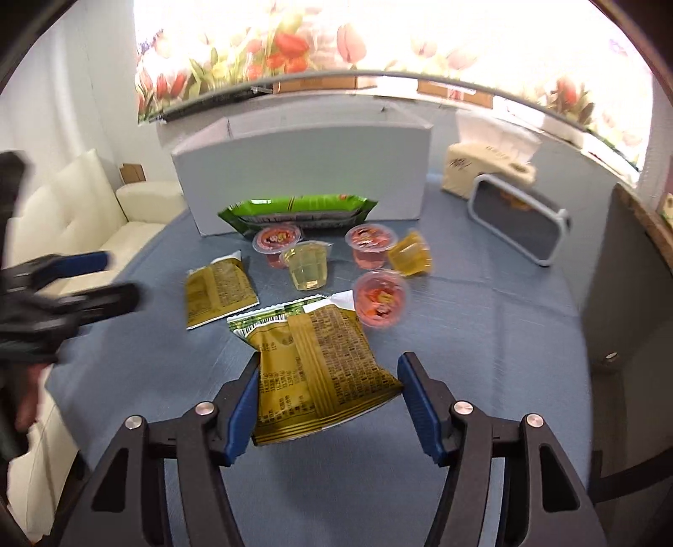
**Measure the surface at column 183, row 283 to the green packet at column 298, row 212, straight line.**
5.7 in

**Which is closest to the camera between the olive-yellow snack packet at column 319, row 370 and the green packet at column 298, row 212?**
the olive-yellow snack packet

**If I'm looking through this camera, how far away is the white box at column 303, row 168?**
9.8 in

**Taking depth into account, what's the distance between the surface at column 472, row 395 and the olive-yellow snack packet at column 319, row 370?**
5.0 in

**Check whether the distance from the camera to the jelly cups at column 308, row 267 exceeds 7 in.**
yes

